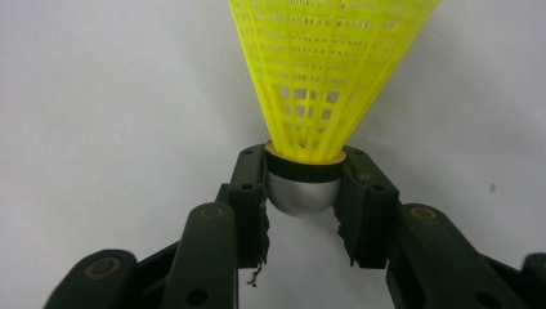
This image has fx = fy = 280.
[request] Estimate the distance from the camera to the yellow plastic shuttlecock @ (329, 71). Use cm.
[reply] 5.7 centimetres from the camera.
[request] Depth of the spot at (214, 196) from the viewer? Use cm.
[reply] 12.5 centimetres from the camera.
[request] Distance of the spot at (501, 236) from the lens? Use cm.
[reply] The depth is 12.2 centimetres.
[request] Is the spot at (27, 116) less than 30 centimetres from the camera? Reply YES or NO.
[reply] YES
